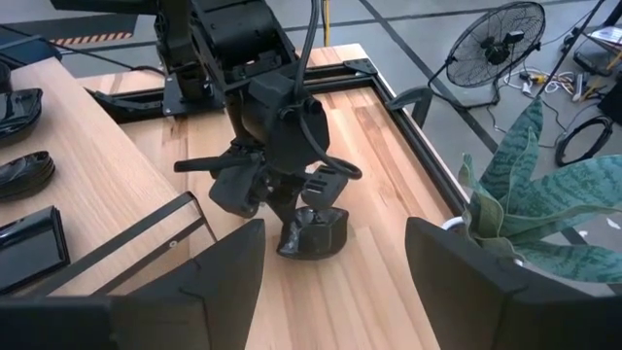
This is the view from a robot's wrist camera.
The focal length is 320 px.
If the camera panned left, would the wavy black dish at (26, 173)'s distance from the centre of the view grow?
no
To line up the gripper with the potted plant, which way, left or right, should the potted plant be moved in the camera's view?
left
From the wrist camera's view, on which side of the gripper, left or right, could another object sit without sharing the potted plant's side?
left
